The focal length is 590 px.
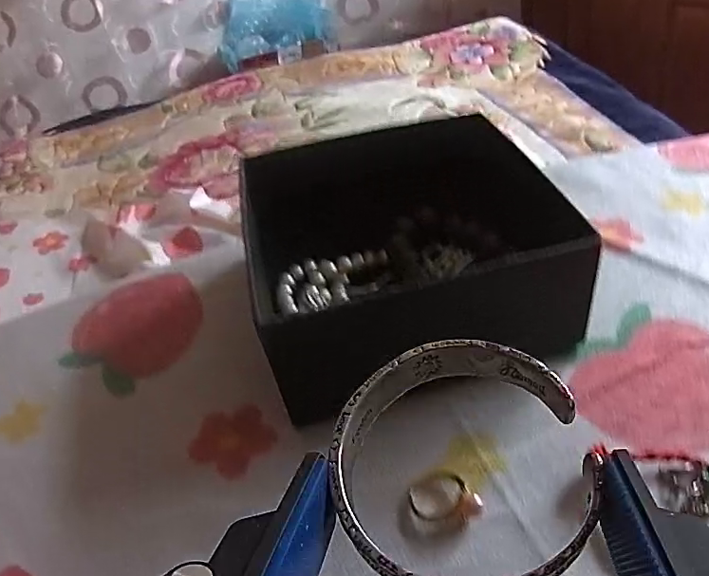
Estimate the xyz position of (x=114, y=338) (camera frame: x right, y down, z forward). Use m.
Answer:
(-0.122, 0.023, 0.276)

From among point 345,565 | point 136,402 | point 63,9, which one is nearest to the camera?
point 345,565

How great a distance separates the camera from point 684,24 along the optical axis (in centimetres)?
130.9

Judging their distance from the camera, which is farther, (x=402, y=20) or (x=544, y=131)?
(x=402, y=20)

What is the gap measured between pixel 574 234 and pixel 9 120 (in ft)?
6.822

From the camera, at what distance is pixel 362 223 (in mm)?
300

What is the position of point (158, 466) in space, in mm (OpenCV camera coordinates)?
(-80, 68, 214)

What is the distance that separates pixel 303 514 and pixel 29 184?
3.881 feet

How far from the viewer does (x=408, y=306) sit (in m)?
0.192

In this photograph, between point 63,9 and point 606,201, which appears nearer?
point 606,201

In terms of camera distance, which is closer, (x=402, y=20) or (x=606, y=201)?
(x=606, y=201)

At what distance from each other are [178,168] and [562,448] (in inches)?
38.25

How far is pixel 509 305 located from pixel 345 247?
121 millimetres

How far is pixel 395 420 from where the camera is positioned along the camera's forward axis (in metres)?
0.215

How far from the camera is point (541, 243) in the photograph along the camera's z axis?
23.8cm

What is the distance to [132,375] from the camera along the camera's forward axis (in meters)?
0.255

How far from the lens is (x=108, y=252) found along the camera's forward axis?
32.09 inches

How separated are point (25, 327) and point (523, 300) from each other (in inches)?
10.51

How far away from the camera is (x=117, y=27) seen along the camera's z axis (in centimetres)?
168.9

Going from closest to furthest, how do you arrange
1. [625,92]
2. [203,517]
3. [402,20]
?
[203,517] < [625,92] < [402,20]

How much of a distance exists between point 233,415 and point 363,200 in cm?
12.7

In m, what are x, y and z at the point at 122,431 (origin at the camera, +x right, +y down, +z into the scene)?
(-0.100, 0.058, 0.230)

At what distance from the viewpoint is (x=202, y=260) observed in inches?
12.38
